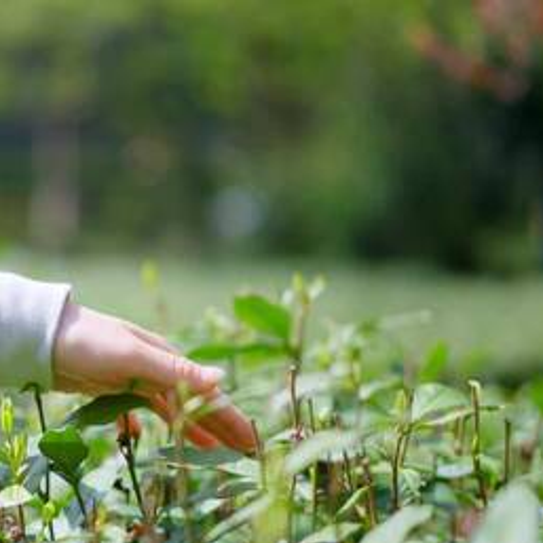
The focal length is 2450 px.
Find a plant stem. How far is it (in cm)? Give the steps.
Pixel: (47, 472)
Edge pixels: (34, 385), (51, 537)
Size in the image = √((51 - 34)² + (537 - 385)²) = 153 px
Physical size ≈ 10.2 cm
Distance from the camera = focal length × physical size / size in the image = 2450 × 10.2 / 153 = 163.3 cm
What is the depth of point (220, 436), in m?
1.708
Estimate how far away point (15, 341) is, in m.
1.630
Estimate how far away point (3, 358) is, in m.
1.636
